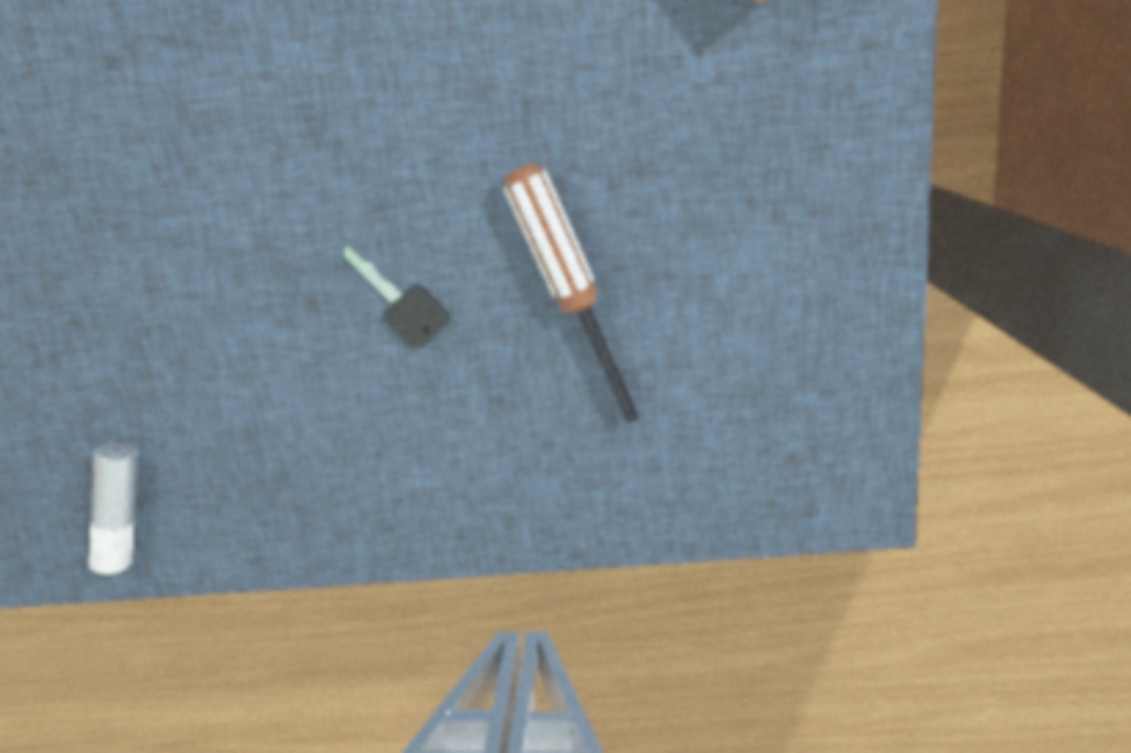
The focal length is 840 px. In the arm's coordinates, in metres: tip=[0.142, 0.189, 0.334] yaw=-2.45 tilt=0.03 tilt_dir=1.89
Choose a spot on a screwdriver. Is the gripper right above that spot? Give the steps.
Screwdriver: at (564, 263)
Spot straight below the gripper: (583, 250)
Offset right in the picture ≈ -0.008 m
Offset up in the picture ≈ -0.002 m
Picture right, in the arm's axes = (cos(yaw), sin(yaw)) = (cos(-2.45), sin(-2.45)) = (-0.770, -0.638)
Picture up, in the arm's axes = (-sin(yaw), cos(yaw)) = (0.638, -0.770)
Move = offset right · picture right + offset up · picture up = -0.008 · (-0.770, -0.638) + (-0.002) · (0.638, -0.770) = (0.005, 0.007) m
New position = tip + move = (0.142, 0.189) + (0.005, 0.007) = (0.147, 0.196) m
Distance to move = √(0.005² + 0.007²) = 0.009 m
Lined up (within 0.02 m)? 0.009 < 0.02, so yes
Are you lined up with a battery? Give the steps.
Battery: at (114, 508)
Spot straight below the gripper: (583, 250)
Offset right in the picture ≈ -0.232 m
Offset up in the picture ≈ -0.130 m
Picture right, in the arm's axes = (cos(yaw), sin(yaw)) = (cos(-2.45), sin(-2.45)) = (-0.770, -0.638)
Picture up, in the arm's axes = (-sin(yaw), cos(yaw)) = (0.638, -0.770)
Move = offset right · picture right + offset up · picture up = -0.232 · (-0.770, -0.638) + (-0.130) · (0.638, -0.770) = (0.096, 0.248) m
New position = tip + move = (0.142, 0.189) + (0.096, 0.248) = (0.238, 0.437) m
Distance to move = √(0.096² + 0.248²) = 0.266 m
Lined up (within 0.02 m)? 0.266 ≥ 0.02, so no
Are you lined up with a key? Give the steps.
Key: at (406, 307)
Spot straight below the gripper: (583, 250)
Offset right in the picture ≈ -0.084 m
Offset up in the picture ≈ -0.028 m
Picture right, in the arm's axes = (cos(yaw), sin(yaw)) = (cos(-2.45), sin(-2.45)) = (-0.770, -0.638)
Picture up, in the arm's axes = (-sin(yaw), cos(yaw)) = (0.638, -0.770)
Move = offset right · picture right + offset up · picture up = -0.084 · (-0.770, -0.638) + (-0.028) · (0.638, -0.770) = (0.047, 0.075) m
New position = tip + move = (0.142, 0.189) + (0.047, 0.075) = (0.189, 0.264) m
Distance to move = √(0.047² + 0.075²) = 0.089 m
Lined up (within 0.02 m)? 0.089 ≥ 0.02, so no
